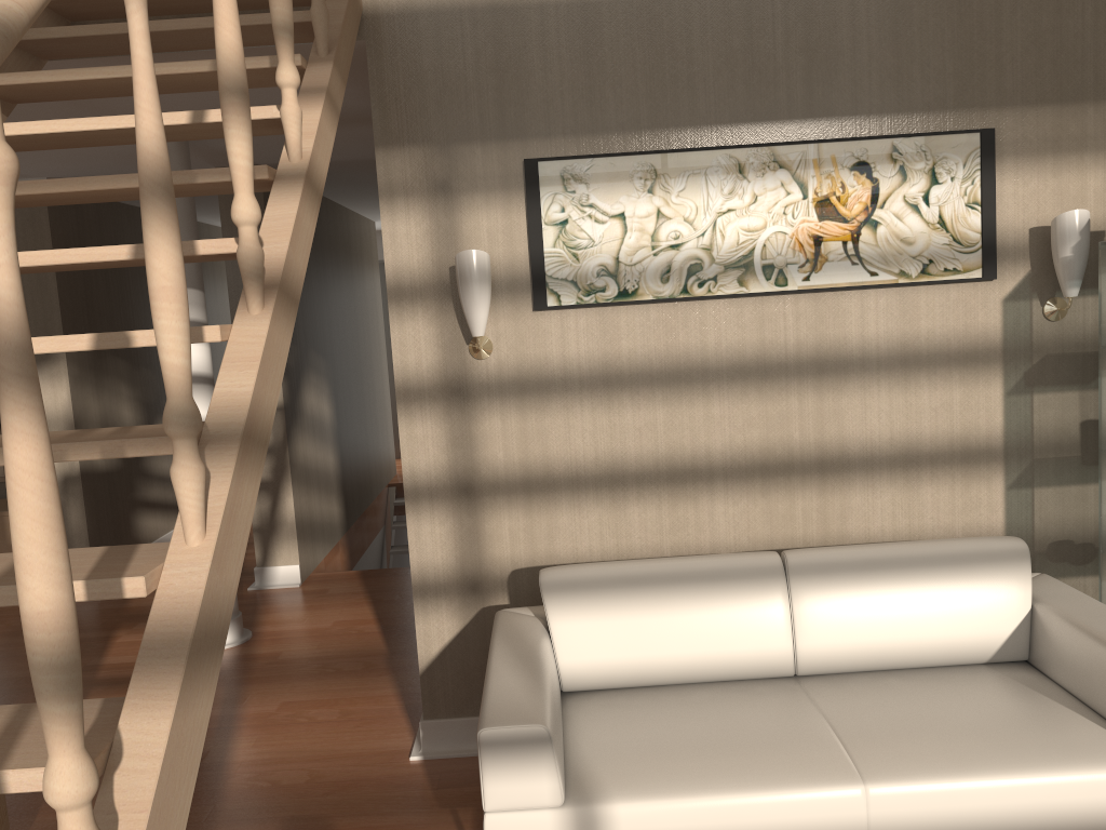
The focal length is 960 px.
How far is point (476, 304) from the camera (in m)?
3.037
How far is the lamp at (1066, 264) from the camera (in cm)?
310.2
